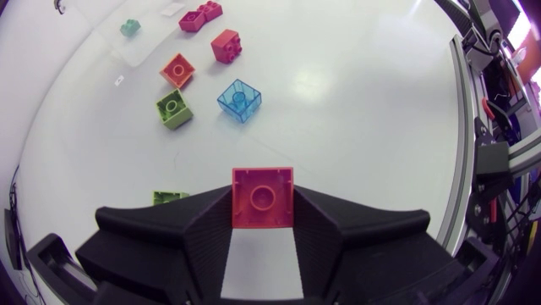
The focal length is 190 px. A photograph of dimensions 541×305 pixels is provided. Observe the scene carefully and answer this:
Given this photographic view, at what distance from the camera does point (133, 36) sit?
0.279 metres

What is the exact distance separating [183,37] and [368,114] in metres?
0.287

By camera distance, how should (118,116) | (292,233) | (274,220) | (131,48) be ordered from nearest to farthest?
1. (274,220)
2. (292,233)
3. (118,116)
4. (131,48)

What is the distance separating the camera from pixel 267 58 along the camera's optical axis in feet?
0.746

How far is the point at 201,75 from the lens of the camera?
224 millimetres

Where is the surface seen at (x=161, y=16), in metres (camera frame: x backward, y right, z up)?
(-0.291, -0.203, 0.245)

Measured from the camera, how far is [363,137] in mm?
186

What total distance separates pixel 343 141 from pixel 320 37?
0.516ft

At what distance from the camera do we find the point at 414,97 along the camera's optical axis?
201 millimetres

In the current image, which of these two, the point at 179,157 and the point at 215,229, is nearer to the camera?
the point at 215,229

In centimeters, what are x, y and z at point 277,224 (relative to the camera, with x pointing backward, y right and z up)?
(-9.3, 0.8, -4.5)

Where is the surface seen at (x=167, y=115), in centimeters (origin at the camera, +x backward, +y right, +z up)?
(-19.3, -10.5, 2.5)

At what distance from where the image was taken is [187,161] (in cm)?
18.6

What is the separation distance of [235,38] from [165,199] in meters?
0.193

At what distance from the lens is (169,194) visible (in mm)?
156

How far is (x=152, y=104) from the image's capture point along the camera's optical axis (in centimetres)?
21.4

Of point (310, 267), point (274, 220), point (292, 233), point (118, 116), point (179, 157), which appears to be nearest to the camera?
point (310, 267)

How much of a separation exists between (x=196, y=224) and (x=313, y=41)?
26.1 centimetres

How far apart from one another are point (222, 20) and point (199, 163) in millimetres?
229

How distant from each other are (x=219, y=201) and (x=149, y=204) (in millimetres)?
150

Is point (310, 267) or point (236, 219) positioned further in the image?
point (236, 219)

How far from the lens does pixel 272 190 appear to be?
9.6 centimetres

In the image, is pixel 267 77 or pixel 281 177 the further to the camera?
pixel 267 77
